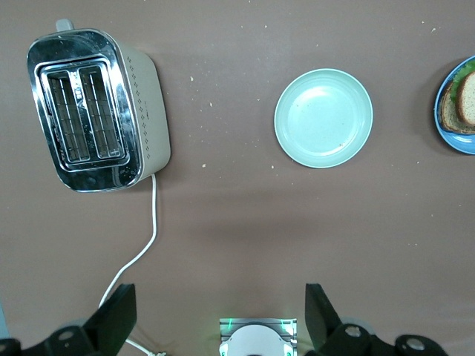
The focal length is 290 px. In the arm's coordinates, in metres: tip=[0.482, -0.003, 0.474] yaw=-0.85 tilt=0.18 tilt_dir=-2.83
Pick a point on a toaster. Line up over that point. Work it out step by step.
Toaster: at (98, 96)
Spot straight below the gripper: (250, 153)
Offset right in the image ≈ -0.239 m
Offset up in the image ≈ 0.122 m
Image right, in the arm's axes = (cos(yaw), sin(yaw)) = (cos(-0.85), sin(-0.85)) = (0.660, -0.751)
Image up, in the arm's axes = (-sin(yaw), cos(yaw)) = (0.751, 0.660)
Move = offset right * image right + offset up * image up = -0.239 * (0.660, -0.751) + 0.122 * (0.751, 0.660) = (-0.066, 0.260) m
New position = tip + move = (0.482, -0.003) + (-0.066, 0.260) = (0.416, 0.257) m
Distance to move = sqrt((-0.066)^2 + 0.260^2) = 0.268 m
Lined up before moving (within 0.02 m)? 0.268 >= 0.02, so no
